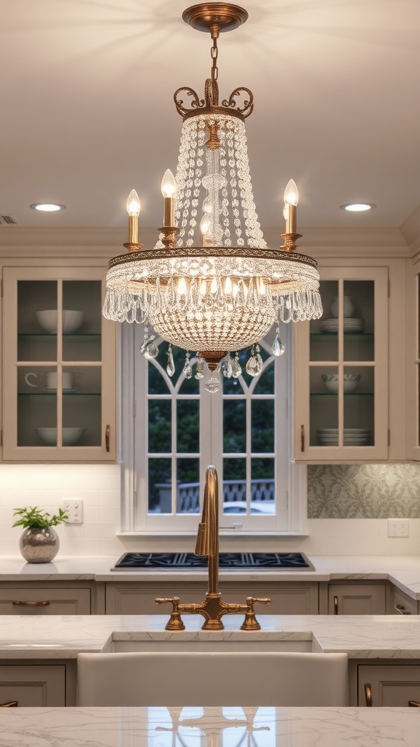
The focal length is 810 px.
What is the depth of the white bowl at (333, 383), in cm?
407.8
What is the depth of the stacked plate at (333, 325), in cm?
409.0
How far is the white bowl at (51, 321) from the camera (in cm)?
408.2
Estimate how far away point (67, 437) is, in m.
4.039
